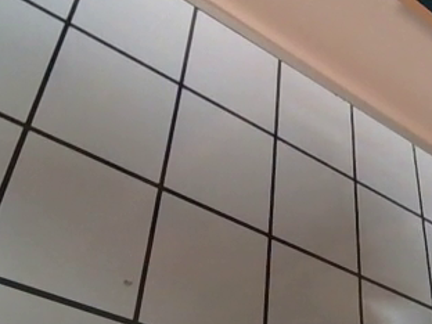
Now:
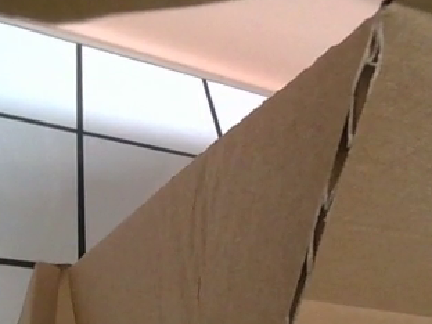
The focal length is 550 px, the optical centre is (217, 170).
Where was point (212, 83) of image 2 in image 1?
[285, 65]
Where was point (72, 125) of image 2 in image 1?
[177, 78]
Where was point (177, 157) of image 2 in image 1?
[242, 122]
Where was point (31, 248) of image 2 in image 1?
[134, 163]
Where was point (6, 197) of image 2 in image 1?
[125, 123]
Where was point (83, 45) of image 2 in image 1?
[199, 9]
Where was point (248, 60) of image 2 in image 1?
[319, 52]
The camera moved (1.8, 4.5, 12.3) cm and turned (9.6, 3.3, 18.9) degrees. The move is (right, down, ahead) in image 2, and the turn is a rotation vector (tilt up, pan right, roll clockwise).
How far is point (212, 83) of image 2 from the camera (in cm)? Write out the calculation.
Match in image 1: (285, 65)
Lens distortion: small
Without the rotation = (285, 65) rotated by (-9.6, -3.3, -18.9) degrees = (231, 146)
Disparity in y = 146 − 83 = 63 px
Pixels from centre = 146 − 170 = -24 px
Depth = (focal length × move down − pixels from centre × move ahead) ÷ disparity = (550 × 4.5 − (-24) × 12.3) ÷ 63 = (2475 − (-295.2)) ÷ 63 = 2770.2 ÷ 63 = 44.0 cm
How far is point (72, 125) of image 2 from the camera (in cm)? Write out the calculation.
Match in image 1: (177, 78)
Lens distortion: small
Without the rotation = (177, 78) rotated by (-9.6, -3.3, -18.9) degrees = (134, 192)
Disparity in y = 192 − 125 = 67 px
Pixels from centre = 192 − 170 = 22 px
Depth = (focal length × move down − pixels from centre × move ahead) ÷ disparity = (550 × 4.5 − 22 × 12.3) ÷ 67 = (2475 − 270.6) ÷ 67 = 2204.4 ÷ 67 = 32.9 cm
